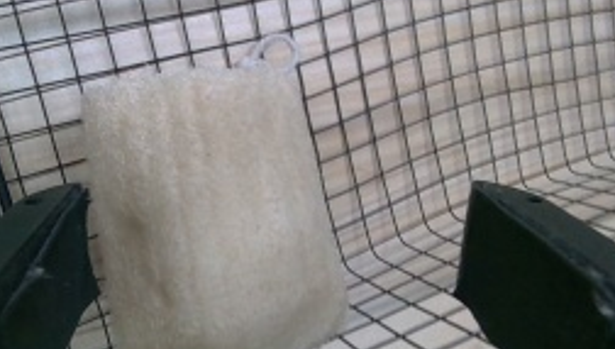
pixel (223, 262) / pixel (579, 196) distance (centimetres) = 20.4
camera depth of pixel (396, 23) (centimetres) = 21.2
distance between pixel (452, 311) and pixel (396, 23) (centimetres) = 12.4
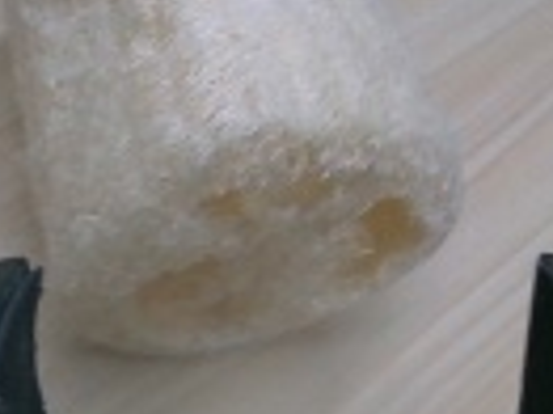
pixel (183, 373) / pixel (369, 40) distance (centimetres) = 7.2
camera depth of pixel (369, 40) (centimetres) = 13.7
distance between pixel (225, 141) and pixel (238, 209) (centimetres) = 1.0
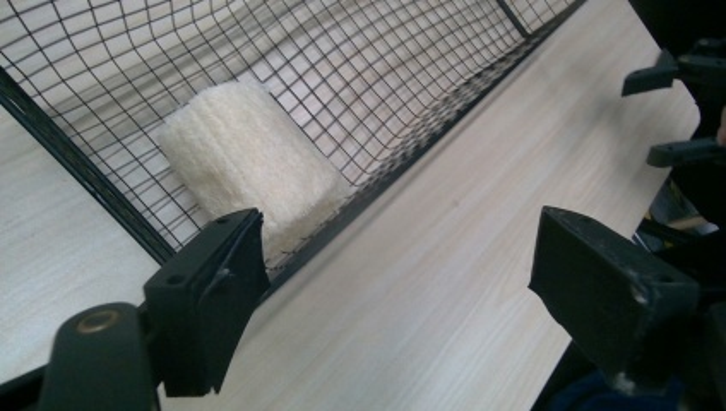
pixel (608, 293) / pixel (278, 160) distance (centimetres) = 13.5
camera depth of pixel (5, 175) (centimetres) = 17.8
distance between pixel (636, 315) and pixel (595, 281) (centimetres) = 1.0
